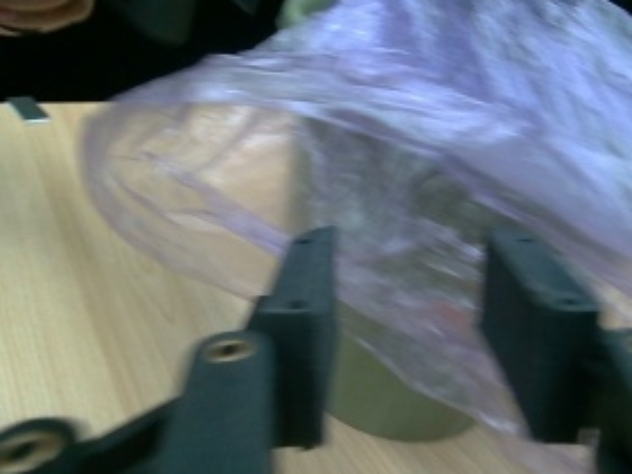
Operator: From the camera, how far is the spot at [321, 472] (metres)? Digits only.
Robot: 0.26
Operator: Going by depth from the camera, is the spot at [41, 224] the nearer one relative to the spot at [132, 387]?
Robot: no
Operator: How far away from the viewer does the spot at [28, 163] sit (metres)? Digits only.
Robot: 0.42
Operator: What's the range from the camera to the spot at [303, 468] (metres)? Digits only.
Robot: 0.26
Operator: Does the spot at [46, 215] fall at a range of less than 0.52 metres from the camera?
Robot: yes
